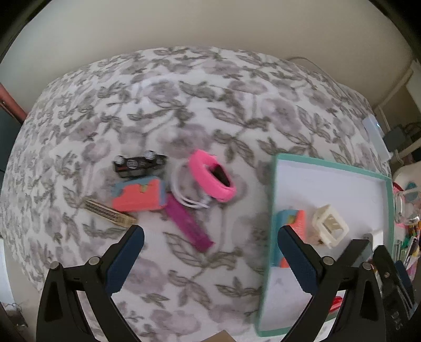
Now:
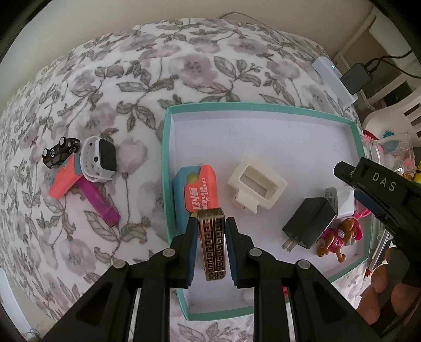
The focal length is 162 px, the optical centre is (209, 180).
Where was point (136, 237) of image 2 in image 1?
[224, 264]
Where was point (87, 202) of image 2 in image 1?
[171, 224]
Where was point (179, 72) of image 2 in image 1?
[270, 114]
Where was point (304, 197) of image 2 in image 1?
[351, 238]
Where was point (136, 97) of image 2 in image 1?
[234, 130]
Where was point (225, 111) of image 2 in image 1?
[312, 164]
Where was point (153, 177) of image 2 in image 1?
[251, 212]
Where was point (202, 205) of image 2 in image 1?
hidden
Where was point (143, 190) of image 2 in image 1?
[239, 223]
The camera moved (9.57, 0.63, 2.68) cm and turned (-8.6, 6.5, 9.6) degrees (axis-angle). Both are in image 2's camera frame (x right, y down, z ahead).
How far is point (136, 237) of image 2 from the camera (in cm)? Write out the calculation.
In image 1: (224, 264)
Lens distortion: too large to triangulate
Depth by eye ≈ 16.4 cm
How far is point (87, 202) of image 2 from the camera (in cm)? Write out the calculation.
In image 1: (171, 224)
Lens distortion: too large to triangulate
Depth by eye ≈ 16.5 cm
